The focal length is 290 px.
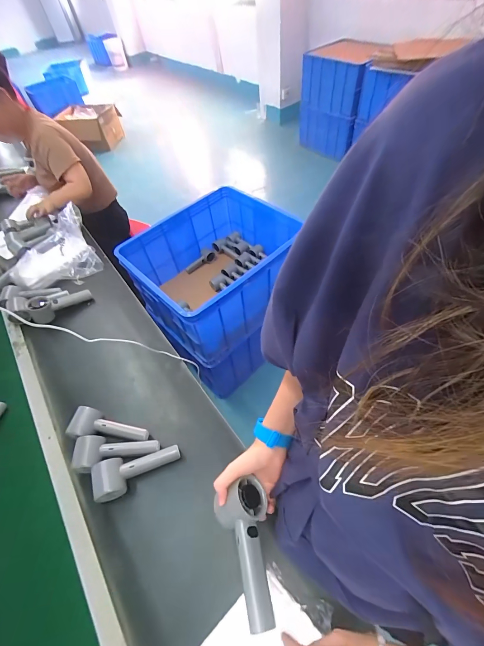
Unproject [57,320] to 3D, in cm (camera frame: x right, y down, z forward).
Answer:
(-50.7, -0.6, 80.0)

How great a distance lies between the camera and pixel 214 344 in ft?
3.402

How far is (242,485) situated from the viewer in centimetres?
41.7

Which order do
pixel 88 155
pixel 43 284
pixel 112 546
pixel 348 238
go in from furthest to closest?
pixel 88 155 → pixel 43 284 → pixel 112 546 → pixel 348 238

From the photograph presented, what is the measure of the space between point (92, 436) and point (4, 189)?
1.084m

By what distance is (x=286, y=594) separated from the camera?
1.449 feet

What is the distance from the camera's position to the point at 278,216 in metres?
1.192

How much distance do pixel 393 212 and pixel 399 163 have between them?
0.069 ft

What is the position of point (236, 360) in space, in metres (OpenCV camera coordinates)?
(-0.024, 0.159, 1.241)

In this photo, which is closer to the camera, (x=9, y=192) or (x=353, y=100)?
(x=9, y=192)

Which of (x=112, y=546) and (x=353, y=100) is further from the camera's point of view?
(x=353, y=100)

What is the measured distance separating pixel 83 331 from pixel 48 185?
0.631 metres

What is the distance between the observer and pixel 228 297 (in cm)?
93.4

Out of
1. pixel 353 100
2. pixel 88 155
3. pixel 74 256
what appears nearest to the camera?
pixel 74 256

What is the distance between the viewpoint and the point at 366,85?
1.906m

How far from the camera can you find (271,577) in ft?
1.533

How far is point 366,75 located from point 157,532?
257.3 centimetres

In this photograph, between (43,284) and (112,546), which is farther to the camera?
(43,284)

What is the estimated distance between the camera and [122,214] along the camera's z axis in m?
1.242

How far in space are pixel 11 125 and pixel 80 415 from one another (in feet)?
3.285

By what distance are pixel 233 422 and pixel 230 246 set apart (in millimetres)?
776

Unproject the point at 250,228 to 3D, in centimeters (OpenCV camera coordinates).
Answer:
(3.7, -42.0, 129.2)

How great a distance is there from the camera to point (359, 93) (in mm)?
1984
